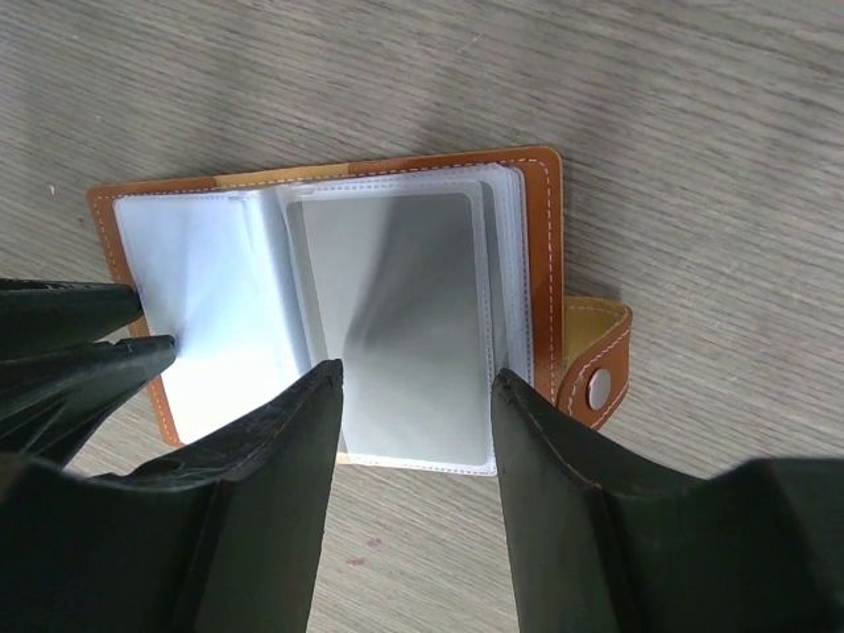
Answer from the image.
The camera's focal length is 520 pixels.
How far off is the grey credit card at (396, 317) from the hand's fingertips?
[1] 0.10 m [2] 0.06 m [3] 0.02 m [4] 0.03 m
[3]
